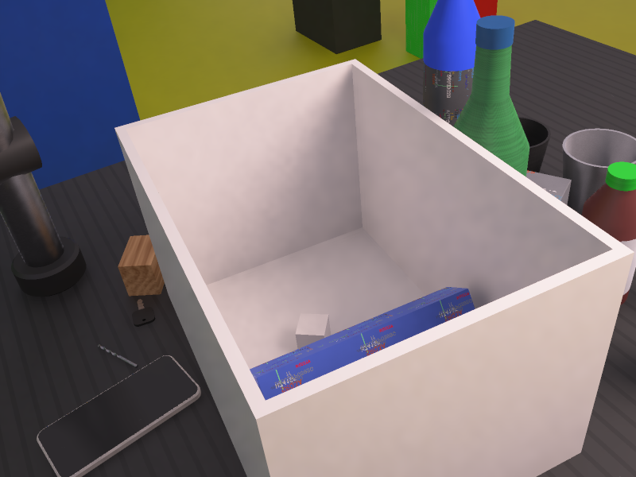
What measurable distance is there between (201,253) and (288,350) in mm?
156

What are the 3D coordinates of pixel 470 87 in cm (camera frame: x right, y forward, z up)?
(19.4, 82.6, 19.2)

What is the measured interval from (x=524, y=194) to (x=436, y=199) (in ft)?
0.449

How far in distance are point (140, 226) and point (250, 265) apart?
193 mm

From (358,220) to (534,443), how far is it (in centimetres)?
37.5

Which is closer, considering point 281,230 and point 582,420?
point 582,420

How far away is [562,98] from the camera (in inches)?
40.82

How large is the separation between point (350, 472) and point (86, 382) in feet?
1.185

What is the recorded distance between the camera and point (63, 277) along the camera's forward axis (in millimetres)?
767

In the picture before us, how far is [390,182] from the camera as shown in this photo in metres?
0.695

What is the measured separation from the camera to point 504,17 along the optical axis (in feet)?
1.737

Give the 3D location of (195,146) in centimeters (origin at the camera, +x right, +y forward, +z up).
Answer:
(-12.3, 65.7, 9.3)

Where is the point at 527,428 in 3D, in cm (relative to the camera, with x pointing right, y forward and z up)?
(15.5, 48.2, -14.1)

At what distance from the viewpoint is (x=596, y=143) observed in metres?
0.784

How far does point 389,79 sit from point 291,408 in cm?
89.7

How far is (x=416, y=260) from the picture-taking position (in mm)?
703

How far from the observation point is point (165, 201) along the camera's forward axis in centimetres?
67.6

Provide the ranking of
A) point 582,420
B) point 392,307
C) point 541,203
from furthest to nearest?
1. point 392,307
2. point 582,420
3. point 541,203

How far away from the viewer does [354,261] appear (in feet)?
2.515

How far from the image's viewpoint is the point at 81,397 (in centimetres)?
64.8

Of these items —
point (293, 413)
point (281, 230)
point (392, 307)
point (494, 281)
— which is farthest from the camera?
point (281, 230)

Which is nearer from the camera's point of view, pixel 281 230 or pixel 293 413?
pixel 293 413

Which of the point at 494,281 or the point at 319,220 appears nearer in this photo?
the point at 494,281
